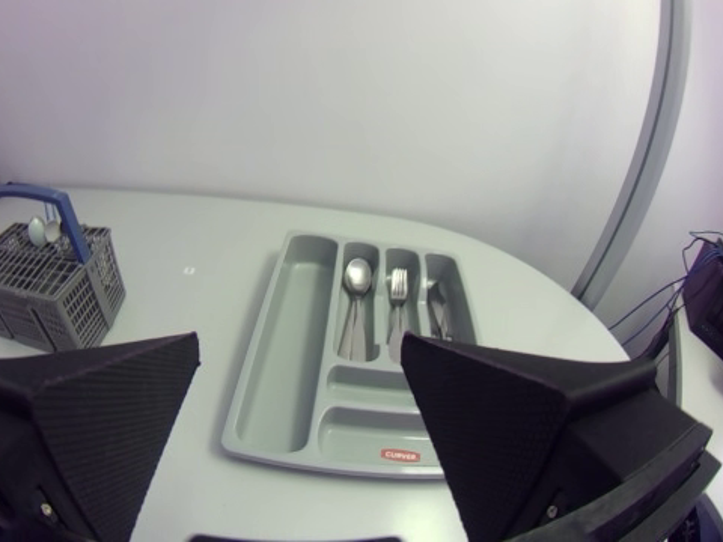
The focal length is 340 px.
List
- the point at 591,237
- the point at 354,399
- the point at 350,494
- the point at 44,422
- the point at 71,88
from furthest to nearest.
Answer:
the point at 591,237
the point at 71,88
the point at 354,399
the point at 350,494
the point at 44,422

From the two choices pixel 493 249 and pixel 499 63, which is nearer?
pixel 499 63

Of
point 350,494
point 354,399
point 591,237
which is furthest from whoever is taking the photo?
point 591,237

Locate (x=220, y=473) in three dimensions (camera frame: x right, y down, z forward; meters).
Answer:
(-0.131, 0.206, 0.278)

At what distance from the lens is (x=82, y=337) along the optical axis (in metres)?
0.307

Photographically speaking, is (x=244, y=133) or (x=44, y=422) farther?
(x=244, y=133)

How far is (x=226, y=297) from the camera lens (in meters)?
0.477

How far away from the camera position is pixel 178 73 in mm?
540

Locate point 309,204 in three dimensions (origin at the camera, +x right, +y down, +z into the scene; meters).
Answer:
(-0.115, -0.150, 0.749)

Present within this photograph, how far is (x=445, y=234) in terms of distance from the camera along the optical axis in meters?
0.735

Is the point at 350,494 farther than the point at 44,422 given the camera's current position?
Yes

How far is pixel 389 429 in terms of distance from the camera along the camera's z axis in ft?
1.149

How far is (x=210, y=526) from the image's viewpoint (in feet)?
0.757

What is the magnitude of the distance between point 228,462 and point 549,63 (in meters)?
0.869

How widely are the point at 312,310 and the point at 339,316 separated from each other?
0.040m

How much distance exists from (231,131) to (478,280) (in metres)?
0.577

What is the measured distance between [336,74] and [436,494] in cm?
68.1

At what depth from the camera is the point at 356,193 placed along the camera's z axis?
0.737m

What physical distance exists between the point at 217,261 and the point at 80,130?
0.551 m

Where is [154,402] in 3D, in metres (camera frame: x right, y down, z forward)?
(-0.048, 0.033, 0.067)

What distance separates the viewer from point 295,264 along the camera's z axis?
55.4cm

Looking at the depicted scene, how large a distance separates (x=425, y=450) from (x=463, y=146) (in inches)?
23.11

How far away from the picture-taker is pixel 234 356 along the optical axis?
399 mm
